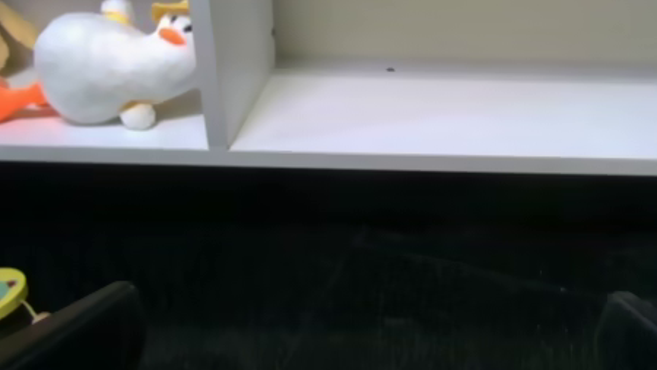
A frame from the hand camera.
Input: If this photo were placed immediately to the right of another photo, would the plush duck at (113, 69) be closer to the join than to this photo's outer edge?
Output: yes
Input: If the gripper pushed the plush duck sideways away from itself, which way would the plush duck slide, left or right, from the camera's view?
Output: left
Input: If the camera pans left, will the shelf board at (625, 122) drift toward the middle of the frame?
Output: no
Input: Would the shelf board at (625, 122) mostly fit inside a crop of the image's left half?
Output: no
